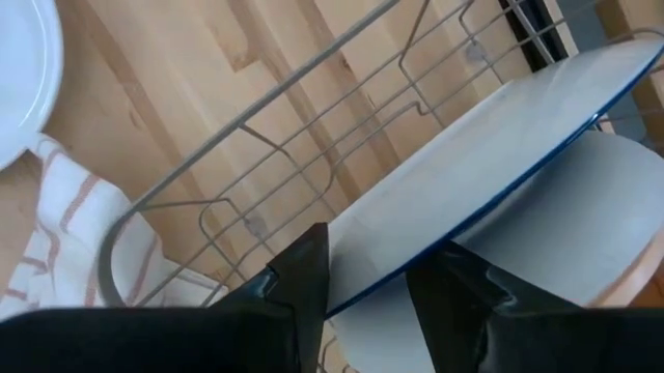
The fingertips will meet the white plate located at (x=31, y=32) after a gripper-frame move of 25.2 centimeters to the left, 7.7 centimeters up and 19.8 centimeters forward.
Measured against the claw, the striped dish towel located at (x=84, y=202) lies left.
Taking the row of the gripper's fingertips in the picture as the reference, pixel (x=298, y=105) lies above it.
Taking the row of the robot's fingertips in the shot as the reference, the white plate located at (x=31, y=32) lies above it.
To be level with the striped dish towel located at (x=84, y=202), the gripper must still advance 9.6 centimeters.
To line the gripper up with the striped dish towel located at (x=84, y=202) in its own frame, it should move 16.6 centimeters to the left and 2.7 centimeters down.
